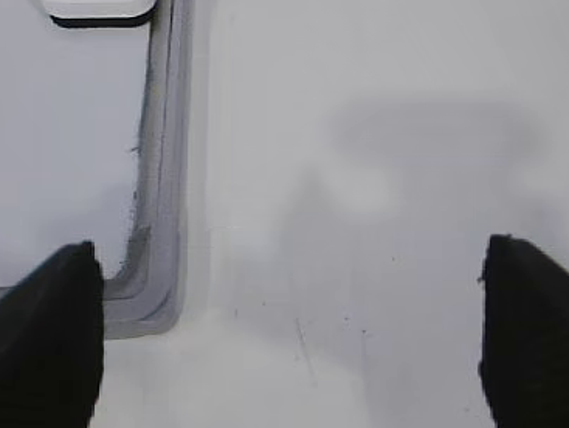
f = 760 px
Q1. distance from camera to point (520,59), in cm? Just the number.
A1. 39.4

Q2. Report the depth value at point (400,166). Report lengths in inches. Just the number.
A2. 14.1

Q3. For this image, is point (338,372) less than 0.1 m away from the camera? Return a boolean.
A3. false

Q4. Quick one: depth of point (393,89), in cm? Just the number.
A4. 38.2

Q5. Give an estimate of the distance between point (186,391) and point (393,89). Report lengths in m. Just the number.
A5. 0.179

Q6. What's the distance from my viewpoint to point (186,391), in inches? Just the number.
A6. 11.9

